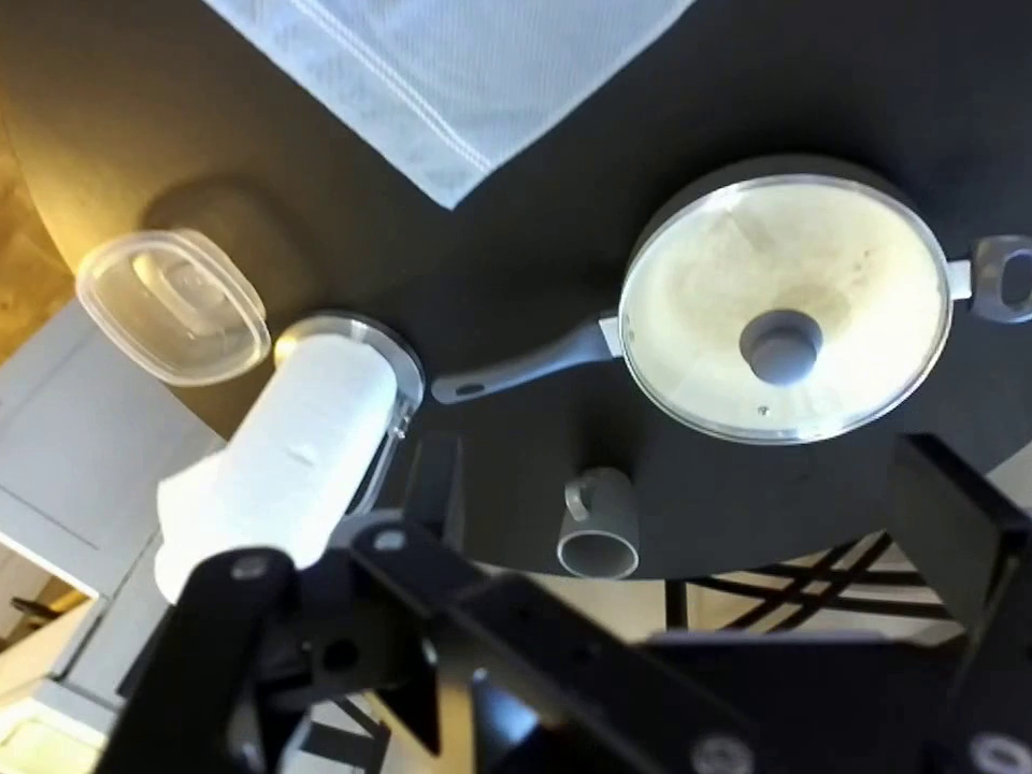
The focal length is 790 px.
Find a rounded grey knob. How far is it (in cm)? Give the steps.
Pixel: (780, 337)
Opposite edges: (742, 334), (816, 357)
Apparent span = √((816 - 742)² + (357 - 334)²) = 77 px
Actual span ≈ 5.9 cm
Distance = focal length · actual span / apparent span = 790 · 5.9 / 77 = 60.5 cm
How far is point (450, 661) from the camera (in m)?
0.095
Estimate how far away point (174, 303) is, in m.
0.830
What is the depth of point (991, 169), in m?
0.622
